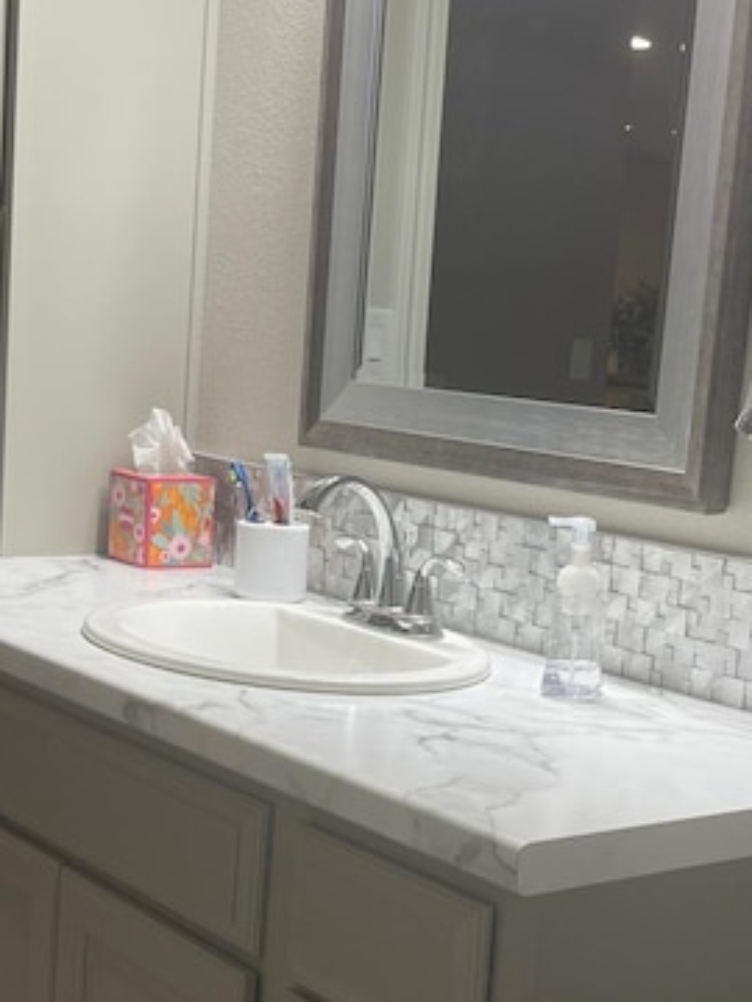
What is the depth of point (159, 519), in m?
2.471
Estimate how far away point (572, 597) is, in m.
1.807
